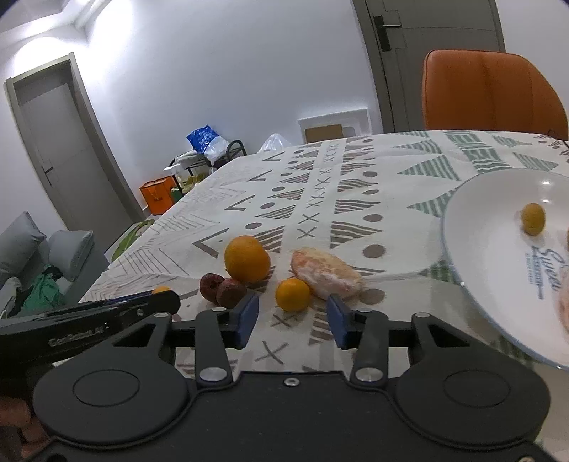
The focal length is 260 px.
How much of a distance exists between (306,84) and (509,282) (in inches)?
64.80

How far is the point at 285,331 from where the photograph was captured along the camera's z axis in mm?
176

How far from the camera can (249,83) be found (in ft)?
5.104

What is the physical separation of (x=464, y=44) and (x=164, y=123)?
7.434 feet

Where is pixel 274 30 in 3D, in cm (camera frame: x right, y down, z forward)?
(-11.0, -126.3, 128.2)

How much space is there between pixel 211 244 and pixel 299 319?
0.147 meters

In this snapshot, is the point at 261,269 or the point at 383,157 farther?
the point at 383,157

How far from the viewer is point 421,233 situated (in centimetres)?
20.9

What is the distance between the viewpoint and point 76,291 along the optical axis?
1100 mm

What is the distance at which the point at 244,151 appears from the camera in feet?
6.133

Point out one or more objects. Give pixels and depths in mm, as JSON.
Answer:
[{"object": "plate", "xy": [473, 249], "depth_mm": 157}]

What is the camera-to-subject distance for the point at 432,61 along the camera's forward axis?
0.494m

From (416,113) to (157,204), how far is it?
232.1cm

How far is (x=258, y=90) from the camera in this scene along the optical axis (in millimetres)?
1571

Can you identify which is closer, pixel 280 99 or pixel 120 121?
pixel 280 99

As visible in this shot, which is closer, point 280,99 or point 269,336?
point 269,336

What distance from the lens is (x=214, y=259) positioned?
0.268 m

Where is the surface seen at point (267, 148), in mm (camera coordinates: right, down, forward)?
(-151, -542, 1598)
